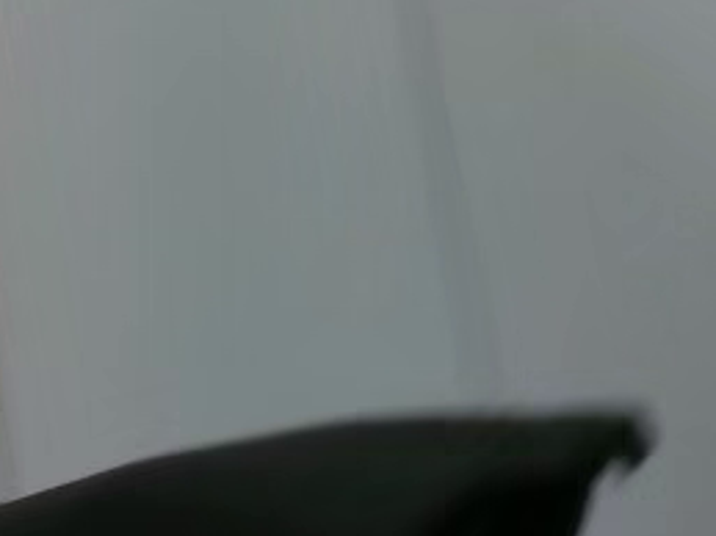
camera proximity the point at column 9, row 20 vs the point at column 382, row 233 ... The point at column 382, row 233
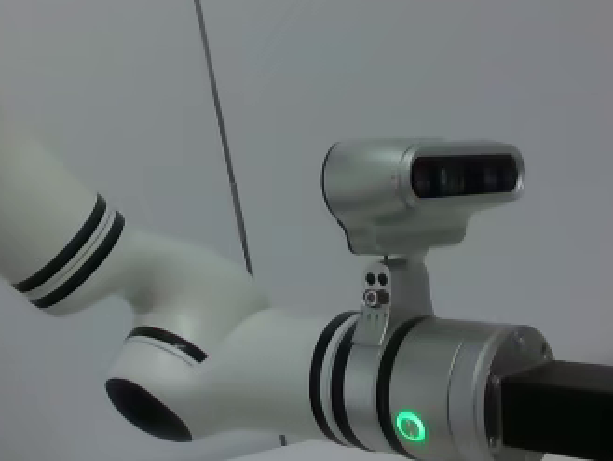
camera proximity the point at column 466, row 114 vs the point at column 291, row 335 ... The point at column 291, row 335
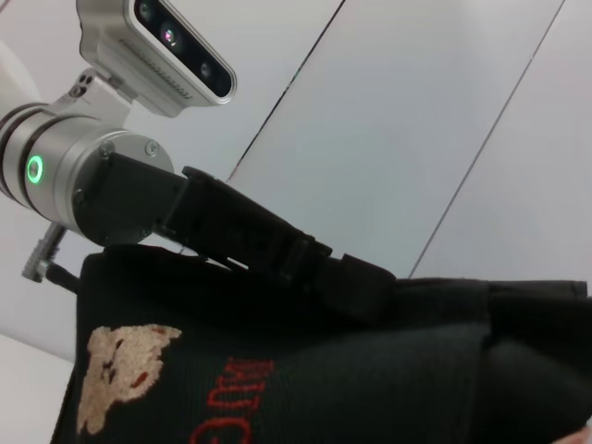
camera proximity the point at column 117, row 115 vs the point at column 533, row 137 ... The point at column 117, row 115
